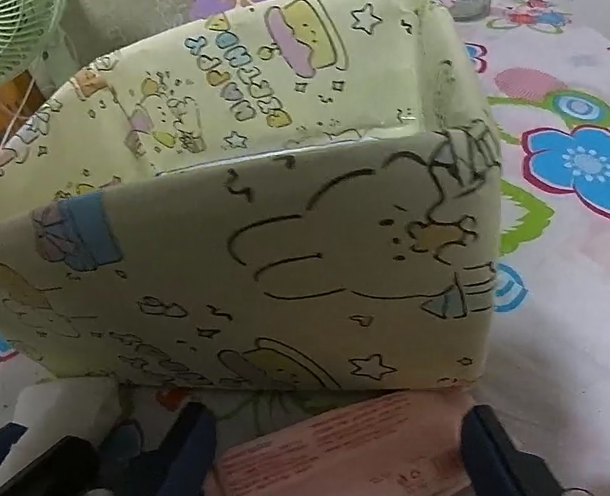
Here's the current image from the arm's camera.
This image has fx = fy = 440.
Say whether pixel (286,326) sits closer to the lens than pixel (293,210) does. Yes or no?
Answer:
no
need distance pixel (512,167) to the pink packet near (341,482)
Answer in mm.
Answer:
179 millimetres
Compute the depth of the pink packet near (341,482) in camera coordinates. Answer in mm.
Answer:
99 millimetres
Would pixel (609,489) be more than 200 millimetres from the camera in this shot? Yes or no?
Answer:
no
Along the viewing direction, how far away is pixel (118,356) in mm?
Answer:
146 millimetres
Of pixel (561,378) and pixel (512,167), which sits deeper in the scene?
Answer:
pixel (512,167)
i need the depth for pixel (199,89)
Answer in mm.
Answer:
222 millimetres
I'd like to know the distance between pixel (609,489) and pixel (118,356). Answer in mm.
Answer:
173 millimetres
